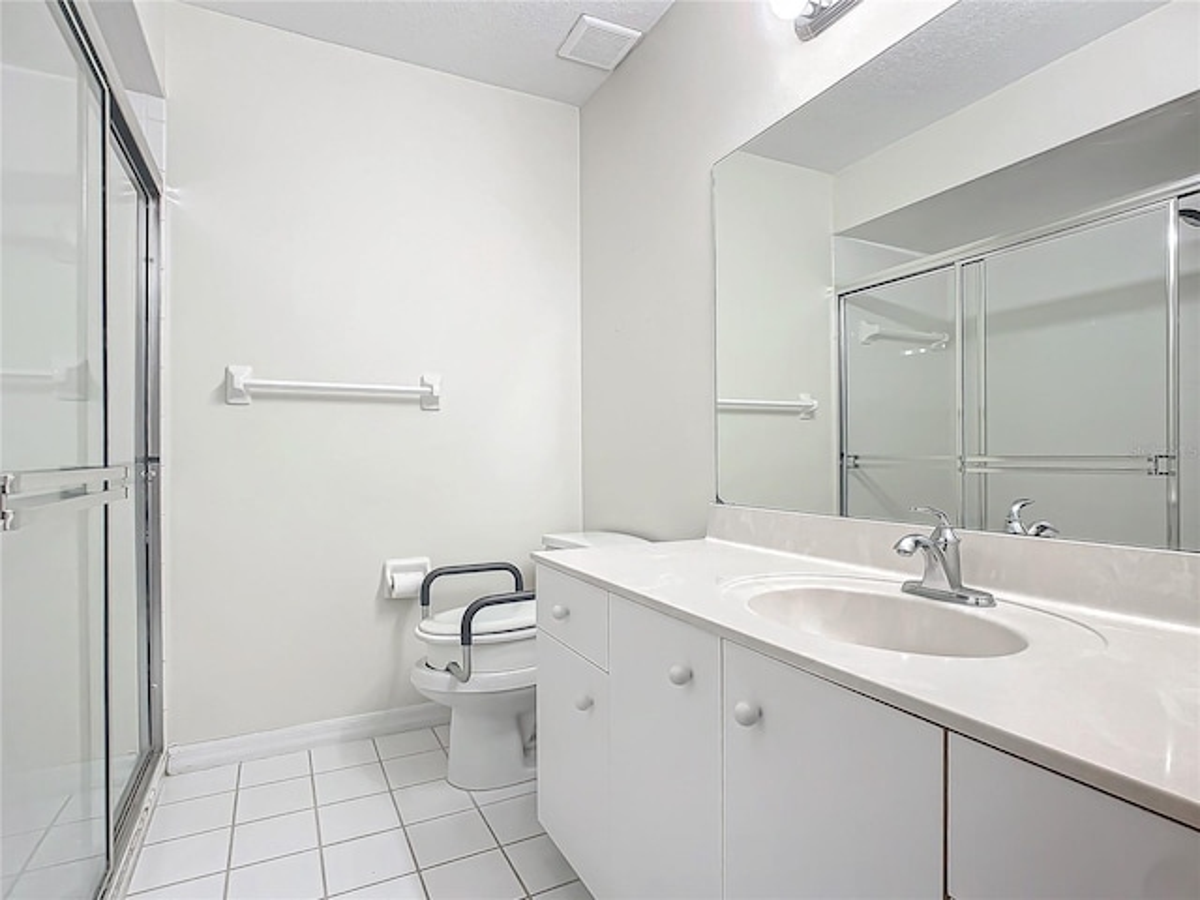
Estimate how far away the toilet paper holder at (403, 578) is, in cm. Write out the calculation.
Edges: (382, 567), (431, 567)
Physical span ≈ 16.5 cm
Span in pixels = 431 - 382 = 49 px
Focal length ≈ 660 px
Depth = focal length × physical span / span in pixels = 660 × 16.5 / 49 = 222.2 cm
